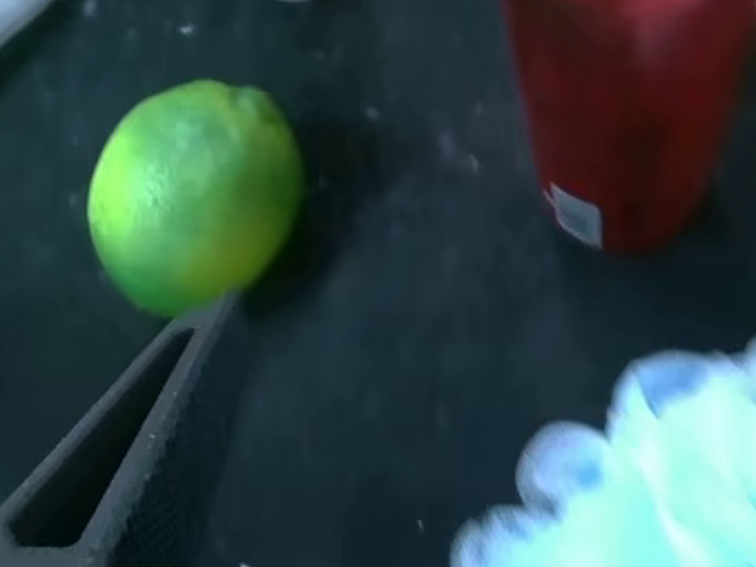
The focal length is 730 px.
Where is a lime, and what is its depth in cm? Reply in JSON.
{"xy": [197, 184], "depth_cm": 22.2}
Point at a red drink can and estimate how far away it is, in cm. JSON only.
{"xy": [632, 18], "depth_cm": 12.7}
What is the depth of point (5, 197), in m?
0.309
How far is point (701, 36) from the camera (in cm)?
13.6
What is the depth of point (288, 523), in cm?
25.0
